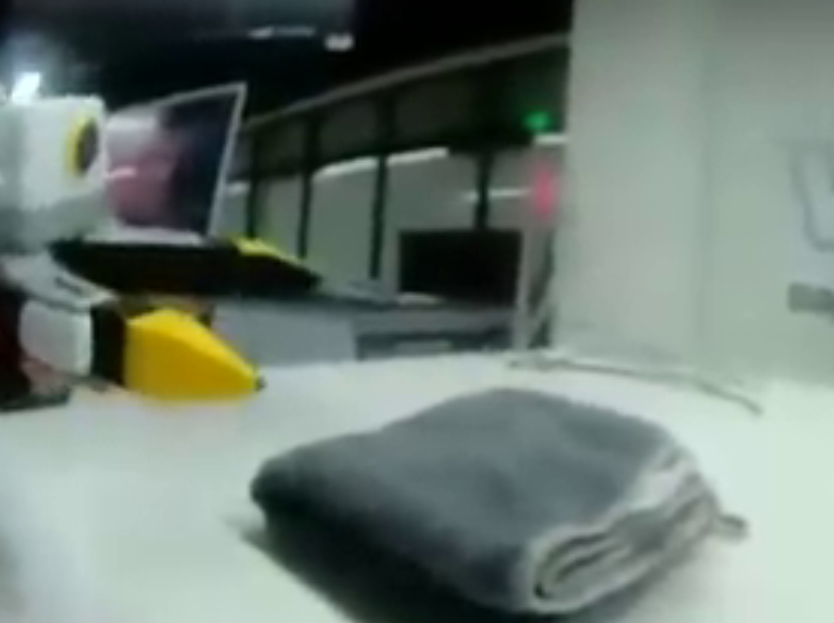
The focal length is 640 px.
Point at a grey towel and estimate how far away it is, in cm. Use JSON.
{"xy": [531, 504], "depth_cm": 24.9}
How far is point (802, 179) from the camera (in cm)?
257.3
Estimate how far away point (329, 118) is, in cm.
476.2
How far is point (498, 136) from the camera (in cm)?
391.6
